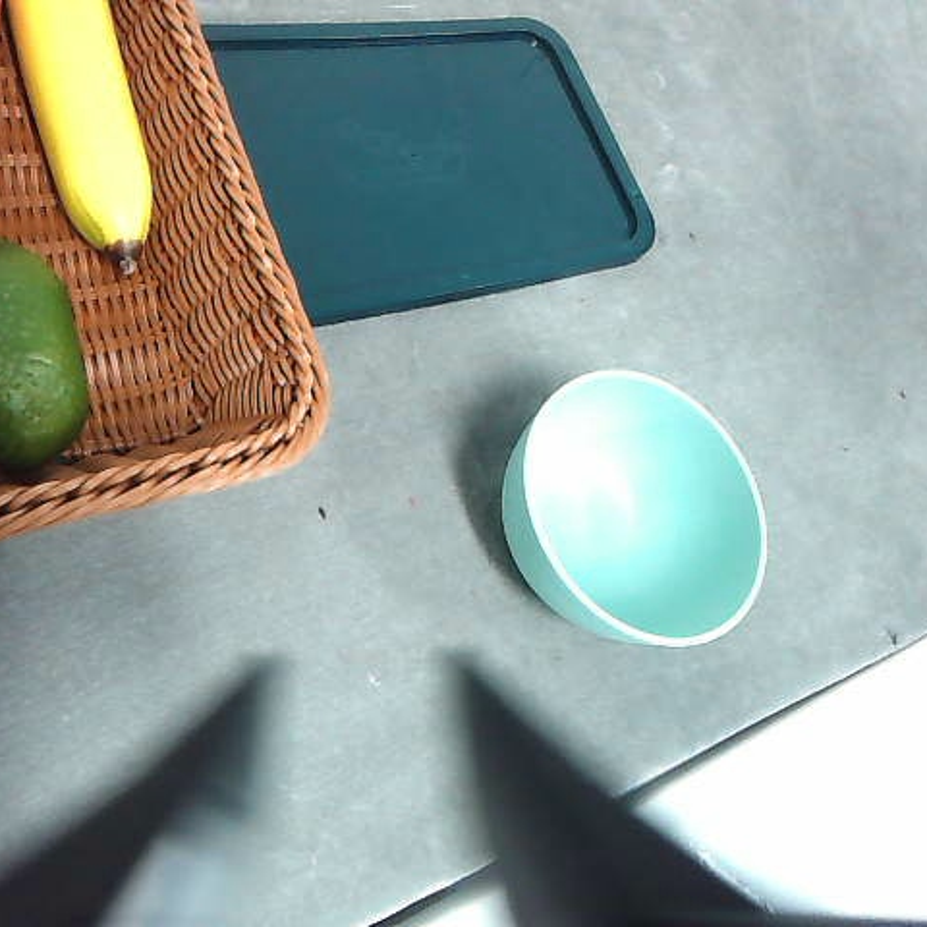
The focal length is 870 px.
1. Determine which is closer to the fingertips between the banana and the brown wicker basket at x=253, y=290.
the brown wicker basket
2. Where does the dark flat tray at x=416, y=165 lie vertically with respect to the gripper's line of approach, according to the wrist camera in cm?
up: 5.7 cm
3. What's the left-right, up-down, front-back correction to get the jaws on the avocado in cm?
left: 11.7 cm, then up: 0.7 cm, then forward: 17.4 cm
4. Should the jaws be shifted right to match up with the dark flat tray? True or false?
true
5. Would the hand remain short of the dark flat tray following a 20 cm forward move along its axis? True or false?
true
